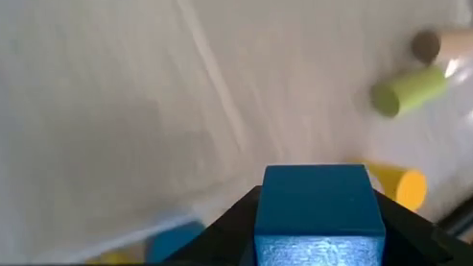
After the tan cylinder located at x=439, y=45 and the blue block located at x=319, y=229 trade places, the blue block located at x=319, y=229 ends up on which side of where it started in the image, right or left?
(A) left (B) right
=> B
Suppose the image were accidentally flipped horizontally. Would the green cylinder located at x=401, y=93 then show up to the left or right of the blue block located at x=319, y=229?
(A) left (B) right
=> A
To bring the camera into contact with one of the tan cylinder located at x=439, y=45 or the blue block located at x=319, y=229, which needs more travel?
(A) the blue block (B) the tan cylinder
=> B
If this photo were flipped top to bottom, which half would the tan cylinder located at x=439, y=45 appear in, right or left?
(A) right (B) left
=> A
